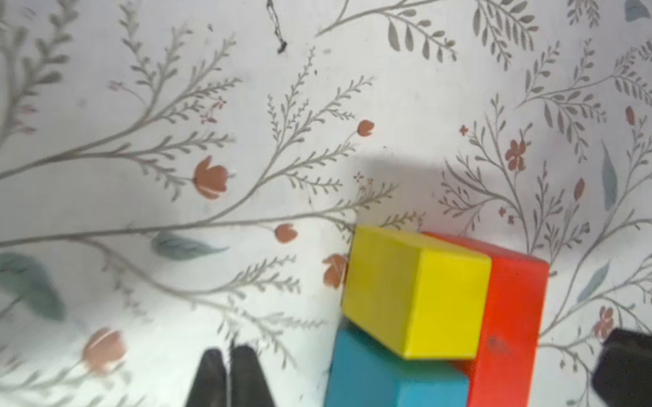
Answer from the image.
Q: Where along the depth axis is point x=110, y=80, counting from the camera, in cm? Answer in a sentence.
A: Relative to the camera, point x=110, y=80 sits at a depth of 9.8 cm.
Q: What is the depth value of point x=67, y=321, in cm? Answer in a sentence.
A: From the lens, point x=67, y=321 is about 10.3 cm away.
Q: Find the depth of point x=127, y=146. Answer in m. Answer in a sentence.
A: The camera sees point x=127, y=146 at a depth of 0.103 m.
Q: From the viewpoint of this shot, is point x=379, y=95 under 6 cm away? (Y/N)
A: N.
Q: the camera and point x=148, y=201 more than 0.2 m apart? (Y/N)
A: N.
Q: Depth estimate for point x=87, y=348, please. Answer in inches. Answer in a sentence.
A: The estimated depth of point x=87, y=348 from the camera is 4.2 in.
